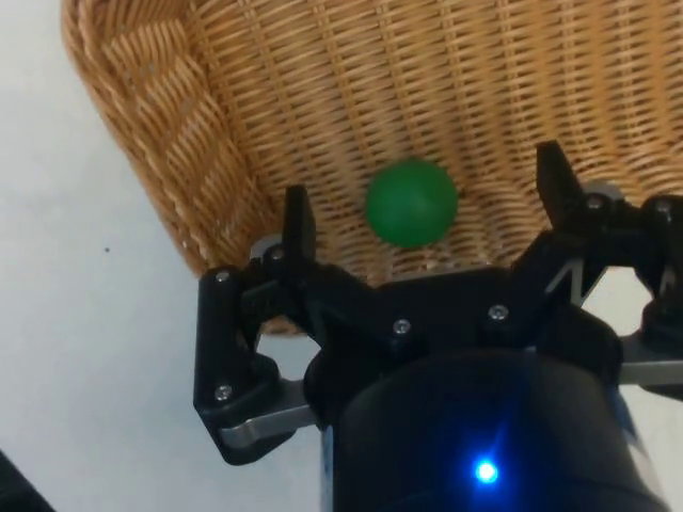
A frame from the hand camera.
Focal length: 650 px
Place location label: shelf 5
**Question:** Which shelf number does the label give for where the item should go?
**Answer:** Shelf 5

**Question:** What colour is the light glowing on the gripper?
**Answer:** Bright blue

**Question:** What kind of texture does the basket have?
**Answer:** A woven wicker texture

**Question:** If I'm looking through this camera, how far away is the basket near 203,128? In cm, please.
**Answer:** Looking through the camera, the basket near 203,128 is about 30.2 cm away.

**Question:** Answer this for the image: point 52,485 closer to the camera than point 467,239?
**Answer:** no

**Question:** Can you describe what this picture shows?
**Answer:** A black robot gripper is positioned over a wicker basket with a round green object in it, on a pale surface.

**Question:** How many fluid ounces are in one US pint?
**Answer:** There are 16 US fluid ounces in one US pint.

